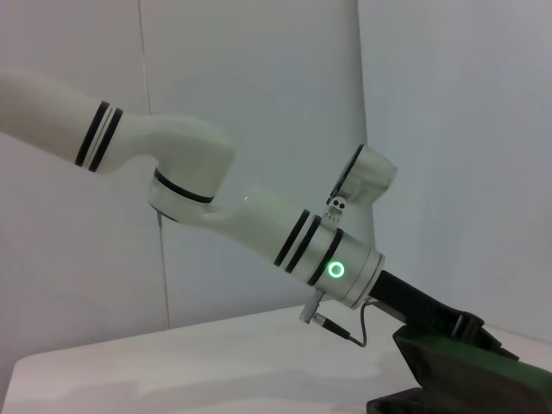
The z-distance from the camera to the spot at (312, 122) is 85.9 cm.
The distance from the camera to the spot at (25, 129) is 38.1 cm.
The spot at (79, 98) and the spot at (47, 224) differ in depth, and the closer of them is the spot at (79, 98).
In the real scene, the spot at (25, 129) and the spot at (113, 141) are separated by 6.1 cm, point to point.
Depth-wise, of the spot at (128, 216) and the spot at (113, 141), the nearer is the spot at (113, 141).
